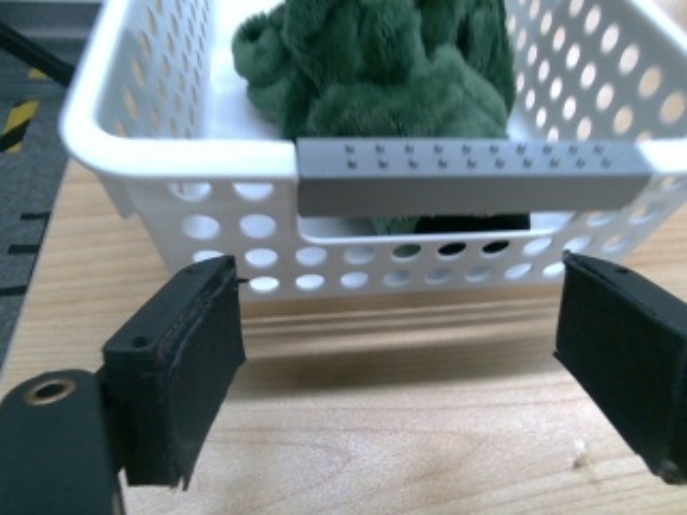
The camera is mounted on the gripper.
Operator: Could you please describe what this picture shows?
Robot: A white plastic basket with round holes and a grey handle holds a fuzzy dark green item on a wooden surface, with two black gripper fingers in front of it.
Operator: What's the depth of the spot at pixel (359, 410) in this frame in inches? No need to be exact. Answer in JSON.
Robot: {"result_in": 6}
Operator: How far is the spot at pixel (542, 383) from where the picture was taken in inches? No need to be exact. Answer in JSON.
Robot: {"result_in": 6}
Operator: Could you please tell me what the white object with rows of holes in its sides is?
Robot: It is a plastic basket.
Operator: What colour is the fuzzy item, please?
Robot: Dark green
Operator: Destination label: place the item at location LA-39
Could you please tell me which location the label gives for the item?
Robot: LA-39
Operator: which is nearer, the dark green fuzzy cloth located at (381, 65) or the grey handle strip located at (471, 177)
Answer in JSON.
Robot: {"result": "grey handle strip"}
